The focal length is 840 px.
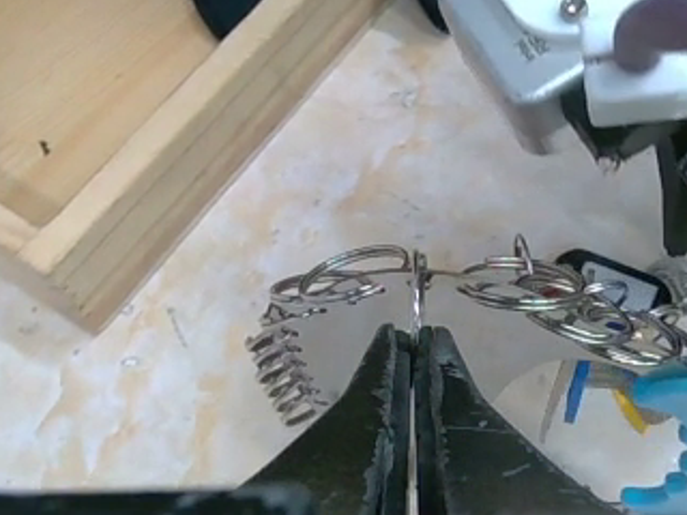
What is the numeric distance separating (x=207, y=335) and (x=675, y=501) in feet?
0.60

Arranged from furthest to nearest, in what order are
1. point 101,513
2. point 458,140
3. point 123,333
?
1. point 458,140
2. point 123,333
3. point 101,513

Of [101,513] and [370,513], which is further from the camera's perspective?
[370,513]

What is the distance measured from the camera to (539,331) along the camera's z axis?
191 millimetres

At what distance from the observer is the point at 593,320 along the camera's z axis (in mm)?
184

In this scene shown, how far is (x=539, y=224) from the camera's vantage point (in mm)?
342

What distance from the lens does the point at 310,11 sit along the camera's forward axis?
35.7 centimetres

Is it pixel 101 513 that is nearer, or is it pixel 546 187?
pixel 101 513

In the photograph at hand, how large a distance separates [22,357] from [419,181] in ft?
0.57

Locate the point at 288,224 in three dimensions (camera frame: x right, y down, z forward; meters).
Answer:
(-0.022, -0.014, 0.356)

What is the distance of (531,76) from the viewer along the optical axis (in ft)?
0.52

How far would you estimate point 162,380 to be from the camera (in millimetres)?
327

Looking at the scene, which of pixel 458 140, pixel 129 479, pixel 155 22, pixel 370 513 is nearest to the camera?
pixel 370 513

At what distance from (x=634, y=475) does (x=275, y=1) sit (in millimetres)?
232

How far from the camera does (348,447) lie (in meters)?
0.09

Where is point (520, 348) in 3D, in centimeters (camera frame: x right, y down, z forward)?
(4.2, 2.2, 19.7)

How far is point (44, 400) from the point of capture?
329mm

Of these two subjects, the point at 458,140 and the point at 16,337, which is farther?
the point at 458,140

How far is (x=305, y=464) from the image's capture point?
0.09 meters

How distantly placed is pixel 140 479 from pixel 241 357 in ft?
0.19

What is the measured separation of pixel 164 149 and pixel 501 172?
14.0 centimetres

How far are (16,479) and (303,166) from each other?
0.17 m

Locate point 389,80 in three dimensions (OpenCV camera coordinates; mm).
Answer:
(22, -83, 390)
